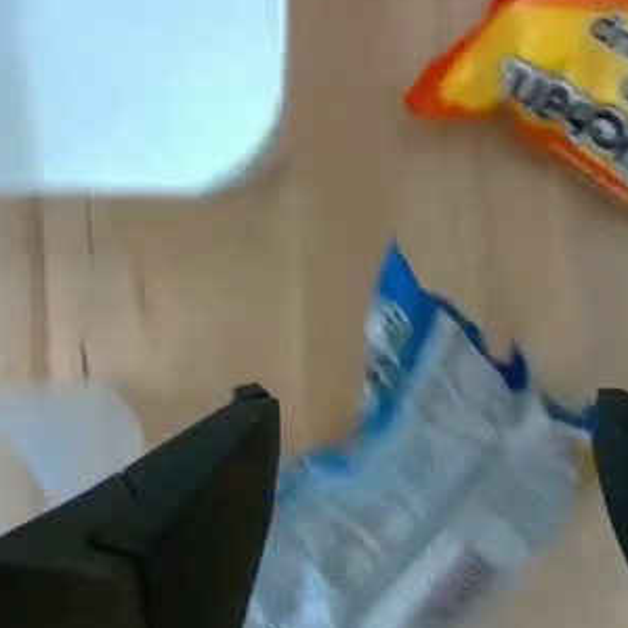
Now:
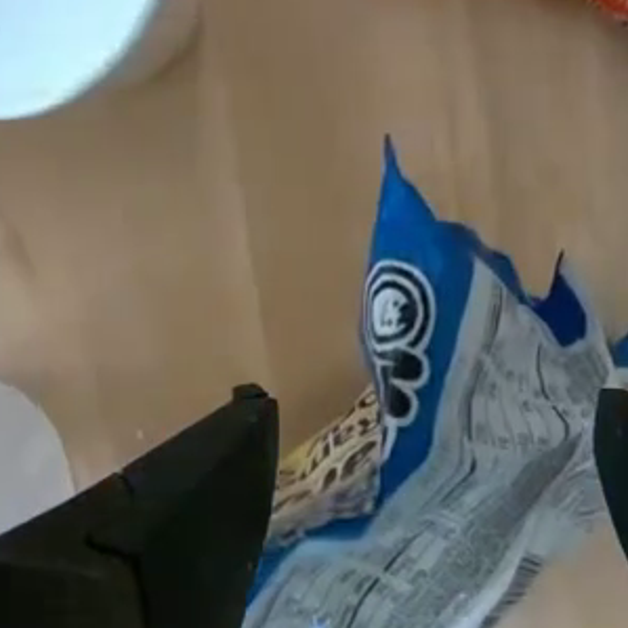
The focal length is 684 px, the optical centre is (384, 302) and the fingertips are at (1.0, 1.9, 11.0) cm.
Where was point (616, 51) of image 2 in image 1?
[575, 198]
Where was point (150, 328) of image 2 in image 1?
[223, 365]
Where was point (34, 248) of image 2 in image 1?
[152, 297]
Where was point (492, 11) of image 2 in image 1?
[487, 166]
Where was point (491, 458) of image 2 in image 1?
[447, 453]
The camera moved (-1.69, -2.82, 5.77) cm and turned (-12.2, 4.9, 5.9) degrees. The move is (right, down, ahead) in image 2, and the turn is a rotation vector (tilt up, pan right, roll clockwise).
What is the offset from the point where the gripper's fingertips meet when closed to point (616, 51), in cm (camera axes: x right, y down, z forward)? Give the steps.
Match in image 1: (575, 198)
Lens distortion: small
Corrected for the turn = (575, 198) rotated by (12.2, -4.9, -5.9) degrees = (503, 28)
Parallax in x = 503 - 616 = -113 px
Pixels from centre = 503 - 384 = 119 px
Depth = (focal length · move right - pixels from centre · move ahead) / parallax = (684 · (-1.69) - 119 · 5.77) / (-113) = (-1155.96 - 686.63) / (-113) = -1842.59 / (-113) = 16.3 cm
Right of the camera = (x - centre x) · depth / focal length = (616 - 384) · 16.3 / 684 = 5.5 cm
Down from the camera = (y - centre y) · depth / focal length = (51 - 302) · 16.3 / 684 = -6.0 cm
Offset = (right, down, depth) - fingertips = (5.5, -6.0, 16.3) - (1.0, 1.9, 11.0) = (4.5, -7.9, 5.3) cm
Is that point where the fingertips would close? no
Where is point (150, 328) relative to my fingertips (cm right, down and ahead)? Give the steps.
Match in image 1: (223, 365)
Lens distortion: small
Corrected for the turn = (223, 365) rotated by (12.2, -4.9, -5.9) degrees = (160, 238)
Parallax in y = 238 - 328 = -90 px
Pixels from centre = 238 - 302 = -64 px
Depth = (focal length · move down - pixels from centre · move ahead) / parallax = (684 · (-2.82) - (-64) · 5.77) / (-90) = (-1928.88 - (-369.28)) / (-90) = -1559.6 / (-90) = 17.3 cm
Right of the camera = (x - centre x) · depth / focal length = (150 - 384) · 17.3 / 684 = -5.9 cm
Down from the camera = (y - centre y) · depth / focal length = (328 - 302) · 17.3 / 684 = 0.7 cm
Offset = (right, down, depth) - fingertips = (-5.9, 0.7, 17.3) - (1.0, 1.9, 11.0) = (-6.9, -1.2, 6.3) cm
Is that point where the fingertips would close? no
